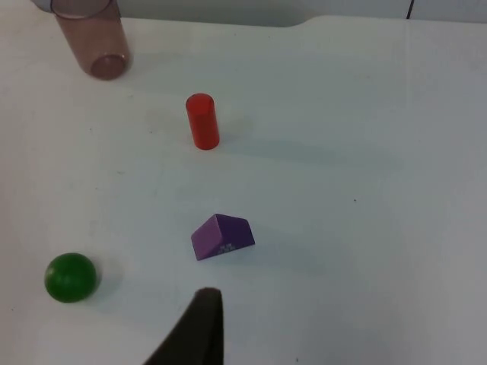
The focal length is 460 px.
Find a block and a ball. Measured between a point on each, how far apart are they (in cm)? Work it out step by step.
Block: pixel (224, 233), depth ≈ 42.3 cm
Ball: pixel (70, 277), depth ≈ 40.6 cm
Difference in the image plane ≈ 13.8 cm
Depth difference = 42.3 - 40.6 = 1.7 cm
Total distance = sqrt(difference in the image plane^2 + depth difference^2) = sqrt(13.8^2 + 1.7^2) = 13.9 cm
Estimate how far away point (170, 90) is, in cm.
57.1
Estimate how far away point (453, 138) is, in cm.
50.9
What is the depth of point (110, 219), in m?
0.476
